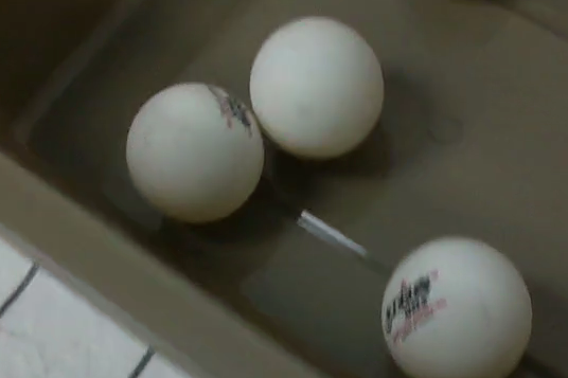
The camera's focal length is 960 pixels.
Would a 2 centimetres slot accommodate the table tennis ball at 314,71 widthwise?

no

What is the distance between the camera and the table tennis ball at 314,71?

27.4 centimetres

